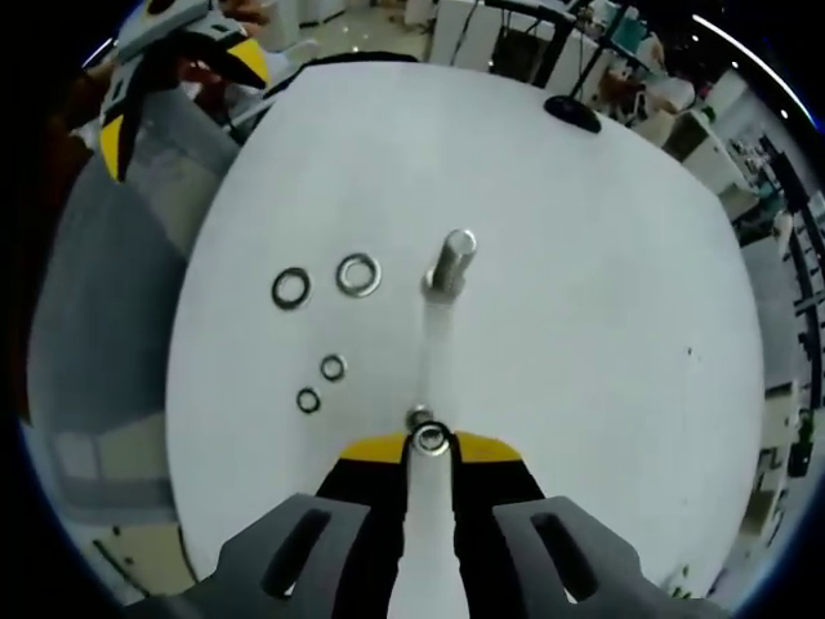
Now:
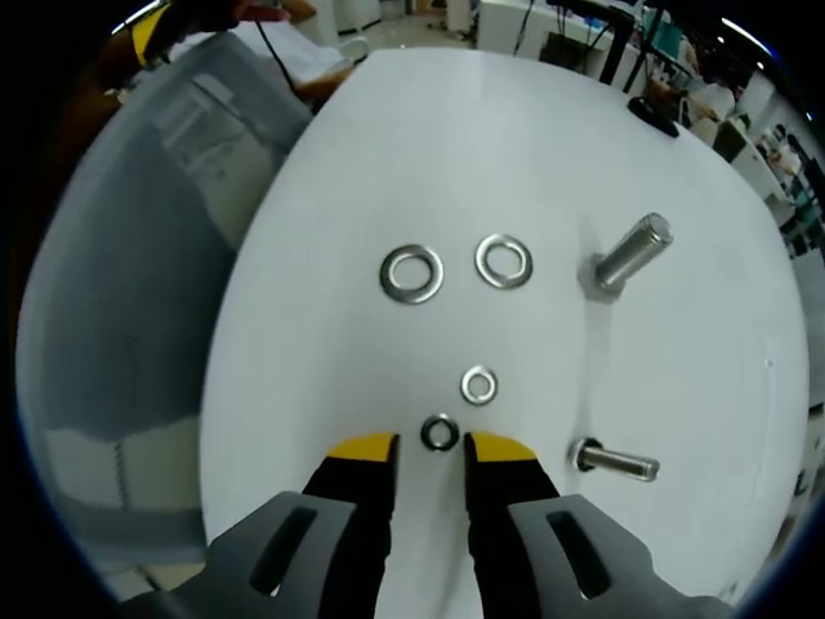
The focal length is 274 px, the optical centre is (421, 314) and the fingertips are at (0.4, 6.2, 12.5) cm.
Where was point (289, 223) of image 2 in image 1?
[217, 251]
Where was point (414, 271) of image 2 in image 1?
[295, 286]
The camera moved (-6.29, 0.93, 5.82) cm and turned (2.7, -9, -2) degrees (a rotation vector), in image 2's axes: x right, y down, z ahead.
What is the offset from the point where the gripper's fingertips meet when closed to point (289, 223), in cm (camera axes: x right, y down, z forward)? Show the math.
Same point in image 1: (217, 251)
Lens distortion: too large to triangulate
Depth ≈ 17.0 cm
Right of the camera ≈ -9.4 cm
Down from the camera ≈ -6.4 cm
From the fingertips = (right, down, depth) − fingertips = (-9.4, -6.4, 17.0) − (0.4, 6.2, 12.5) = (-9.8, -12.6, 4.5) cm
If I closed now, would that point be between the fingertips? no
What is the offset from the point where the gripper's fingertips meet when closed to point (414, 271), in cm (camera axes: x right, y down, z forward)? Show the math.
Same point in image 1: (295, 286)
Lens distortion: too large to triangulate
Depth ≈ 15.4 cm
Right of the camera = (x − centre x) × depth ÷ focal length = (414 − 421) × 15.4 ÷ 274 = -0.4 cm
Down from the camera = (y − centre y) × depth ÷ focal length = (271 − 314) × 15.4 ÷ 274 = -2.4 cm
From the fingertips = (right, down, depth) − fingertips = (-0.4, -2.4, 15.4) − (0.4, 6.2, 12.5) = (-0.8, -8.6, 2.9) cm
If I closed now, would that point be between the fingertips? no
